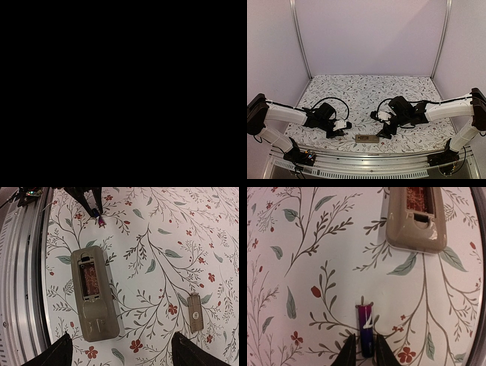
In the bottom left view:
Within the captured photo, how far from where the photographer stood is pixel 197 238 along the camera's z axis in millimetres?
206

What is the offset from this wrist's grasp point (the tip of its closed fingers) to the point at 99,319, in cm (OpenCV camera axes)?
(-2.7, 0.1, 5.3)

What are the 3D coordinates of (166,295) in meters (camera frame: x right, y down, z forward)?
(0.068, 0.029, 0.176)

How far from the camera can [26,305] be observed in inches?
6.80

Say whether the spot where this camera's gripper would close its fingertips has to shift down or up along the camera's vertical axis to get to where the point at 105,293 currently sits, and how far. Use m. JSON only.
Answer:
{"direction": "up", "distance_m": 0.029}

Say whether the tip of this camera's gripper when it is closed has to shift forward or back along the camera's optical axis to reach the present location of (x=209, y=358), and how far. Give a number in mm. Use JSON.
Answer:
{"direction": "back", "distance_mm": 45}

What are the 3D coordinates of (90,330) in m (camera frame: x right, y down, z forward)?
(-0.037, 0.067, 0.144)

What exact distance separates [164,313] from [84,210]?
235 mm

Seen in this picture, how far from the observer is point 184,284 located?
0.181 meters

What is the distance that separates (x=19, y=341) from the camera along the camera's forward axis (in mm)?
152

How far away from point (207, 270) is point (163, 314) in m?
0.111

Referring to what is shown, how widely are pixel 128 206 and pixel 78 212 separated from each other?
101 millimetres

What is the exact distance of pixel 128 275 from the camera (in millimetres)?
186

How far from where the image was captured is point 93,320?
0.146 metres

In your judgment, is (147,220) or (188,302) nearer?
(188,302)

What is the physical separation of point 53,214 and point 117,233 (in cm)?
15.0

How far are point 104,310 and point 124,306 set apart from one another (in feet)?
0.110

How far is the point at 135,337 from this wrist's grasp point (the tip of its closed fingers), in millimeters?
76

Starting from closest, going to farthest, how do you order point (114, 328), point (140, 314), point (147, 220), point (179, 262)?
point (114, 328)
point (140, 314)
point (179, 262)
point (147, 220)

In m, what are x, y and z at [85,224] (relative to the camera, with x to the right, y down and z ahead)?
(-0.062, -0.093, 0.214)

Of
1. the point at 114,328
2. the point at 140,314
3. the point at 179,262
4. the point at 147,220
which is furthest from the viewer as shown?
the point at 147,220

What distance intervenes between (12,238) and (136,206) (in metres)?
0.285

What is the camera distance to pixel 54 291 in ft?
0.586

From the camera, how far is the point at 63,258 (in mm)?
195

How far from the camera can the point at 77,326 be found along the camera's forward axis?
164mm

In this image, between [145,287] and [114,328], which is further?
[145,287]

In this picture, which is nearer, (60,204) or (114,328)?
(114,328)
